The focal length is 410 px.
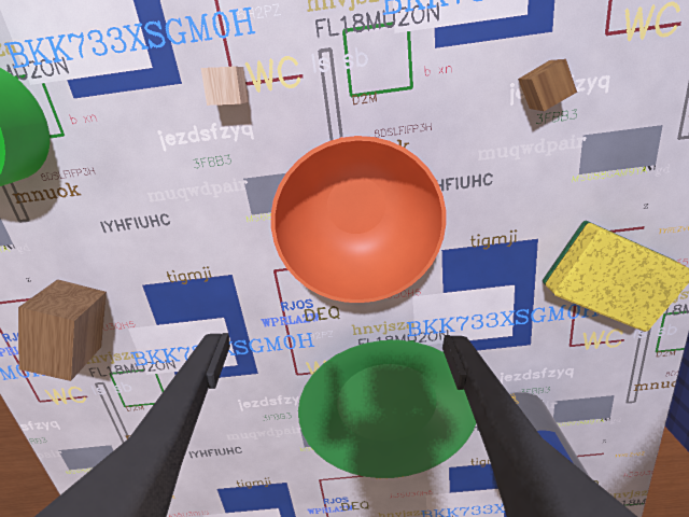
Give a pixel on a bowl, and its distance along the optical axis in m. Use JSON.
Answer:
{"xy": [359, 219], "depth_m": 0.354}

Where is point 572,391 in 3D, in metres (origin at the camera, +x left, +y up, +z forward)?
(-0.242, -0.141, 0.437)

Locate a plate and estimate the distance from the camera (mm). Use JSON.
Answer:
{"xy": [385, 409], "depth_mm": 441}

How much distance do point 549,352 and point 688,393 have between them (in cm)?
46.9

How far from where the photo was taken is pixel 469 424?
0.431m

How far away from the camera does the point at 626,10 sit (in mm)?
295

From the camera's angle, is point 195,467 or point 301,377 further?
point 195,467

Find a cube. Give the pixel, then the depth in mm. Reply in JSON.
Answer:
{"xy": [548, 84], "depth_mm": 292}

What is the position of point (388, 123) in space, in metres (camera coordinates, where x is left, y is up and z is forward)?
(-0.035, 0.107, 0.326)

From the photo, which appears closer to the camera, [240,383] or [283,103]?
[283,103]

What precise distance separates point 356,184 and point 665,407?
419 millimetres

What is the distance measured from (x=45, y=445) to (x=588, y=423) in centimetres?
60.8

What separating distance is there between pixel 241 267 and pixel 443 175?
19.5 centimetres

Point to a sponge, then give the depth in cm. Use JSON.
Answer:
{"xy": [616, 277], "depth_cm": 35.2}

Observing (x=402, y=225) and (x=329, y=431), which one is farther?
(x=329, y=431)

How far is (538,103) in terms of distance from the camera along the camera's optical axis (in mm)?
301

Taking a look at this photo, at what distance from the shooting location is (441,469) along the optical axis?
48.3cm

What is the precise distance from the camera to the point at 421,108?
1.055 feet

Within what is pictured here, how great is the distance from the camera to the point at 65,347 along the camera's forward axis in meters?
0.350

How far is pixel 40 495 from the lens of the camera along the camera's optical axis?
1.422 m

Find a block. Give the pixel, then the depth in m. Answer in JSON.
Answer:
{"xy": [224, 85], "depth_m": 0.291}

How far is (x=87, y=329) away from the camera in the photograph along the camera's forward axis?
1.209ft
